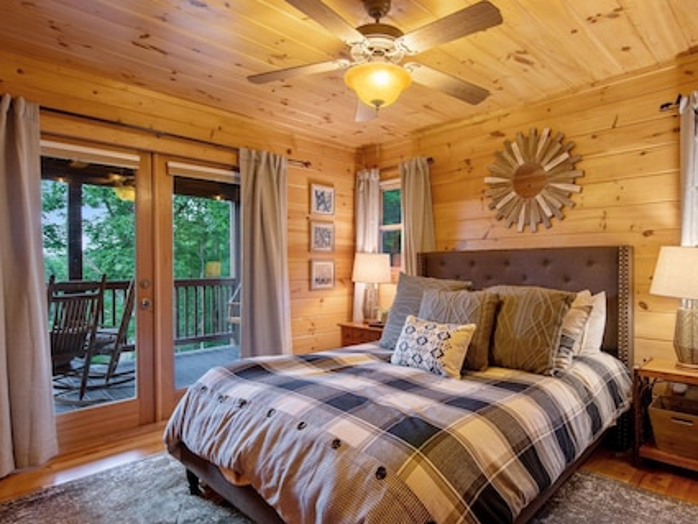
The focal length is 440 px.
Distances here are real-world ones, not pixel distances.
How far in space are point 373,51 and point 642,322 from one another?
92.1 inches

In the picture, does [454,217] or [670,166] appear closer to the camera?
[670,166]

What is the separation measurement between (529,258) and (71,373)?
10.7 feet

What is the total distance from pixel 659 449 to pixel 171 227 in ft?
11.6

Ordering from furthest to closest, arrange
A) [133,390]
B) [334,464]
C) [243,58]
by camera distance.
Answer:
[133,390] → [243,58] → [334,464]

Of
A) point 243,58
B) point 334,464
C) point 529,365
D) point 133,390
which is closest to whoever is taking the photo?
point 334,464

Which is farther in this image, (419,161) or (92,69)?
(419,161)

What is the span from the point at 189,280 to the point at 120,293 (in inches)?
19.8

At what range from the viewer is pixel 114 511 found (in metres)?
2.21

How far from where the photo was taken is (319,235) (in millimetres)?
4312

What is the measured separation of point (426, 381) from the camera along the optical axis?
2.09m

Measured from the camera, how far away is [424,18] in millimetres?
2185

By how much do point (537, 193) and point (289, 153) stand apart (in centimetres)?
221

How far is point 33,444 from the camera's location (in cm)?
275

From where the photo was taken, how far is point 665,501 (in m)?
2.01

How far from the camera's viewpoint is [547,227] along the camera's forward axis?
10.4ft

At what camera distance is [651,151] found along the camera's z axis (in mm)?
2678

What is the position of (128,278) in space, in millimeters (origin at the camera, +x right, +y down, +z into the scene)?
(-1545, 121, 3335)

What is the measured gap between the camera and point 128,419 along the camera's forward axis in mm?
3320

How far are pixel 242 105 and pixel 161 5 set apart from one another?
1.33 m

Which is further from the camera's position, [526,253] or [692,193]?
[526,253]

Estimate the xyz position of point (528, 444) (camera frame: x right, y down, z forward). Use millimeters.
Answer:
(704, 712, 1655)

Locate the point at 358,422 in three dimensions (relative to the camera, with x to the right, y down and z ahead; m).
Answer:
(0.04, 0.57, 1.57)
